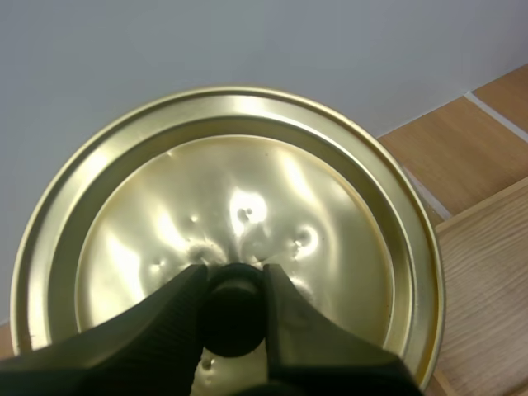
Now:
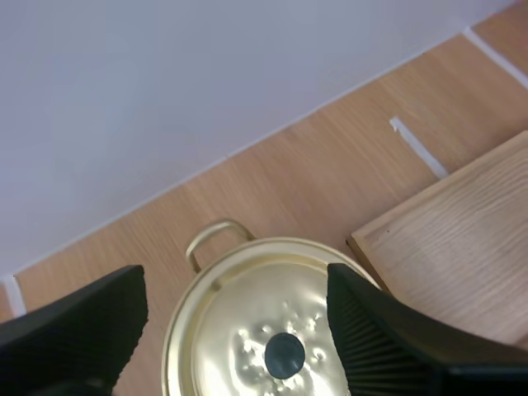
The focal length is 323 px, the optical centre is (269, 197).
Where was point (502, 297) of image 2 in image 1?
[507, 334]
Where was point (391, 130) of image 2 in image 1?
hidden
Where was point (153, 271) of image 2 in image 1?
hidden
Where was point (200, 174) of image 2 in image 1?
hidden
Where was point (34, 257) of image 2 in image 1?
hidden
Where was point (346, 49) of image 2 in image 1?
[356, 109]
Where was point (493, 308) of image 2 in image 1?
[499, 344]
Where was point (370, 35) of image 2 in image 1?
[377, 98]
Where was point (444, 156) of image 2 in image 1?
[448, 201]
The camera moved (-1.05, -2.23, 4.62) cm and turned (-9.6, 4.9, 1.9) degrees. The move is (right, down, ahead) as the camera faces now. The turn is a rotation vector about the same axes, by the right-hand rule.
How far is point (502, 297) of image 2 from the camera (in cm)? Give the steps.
Same point in image 1: (507, 334)
Lens distortion: small
Without the rotation = (507, 334) rotated by (9.6, -4.9, -1.9) degrees = (459, 262)
Parallax in x = 459 - 502 = -43 px
Pixels from centre = 459 - 269 = 190 px
Depth = (focal length · move right - pixels from centre · move ahead) / parallax = (323 · (-1.05) - 190 · 4.62) / (-43) = (-339.15 - 877.8) / (-43) = -1216.95 / (-43) = 28.3 cm
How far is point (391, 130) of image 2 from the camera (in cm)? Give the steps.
Same point in image 1: hidden, so can't triangulate
Depth by eye ≈ 36.8 cm
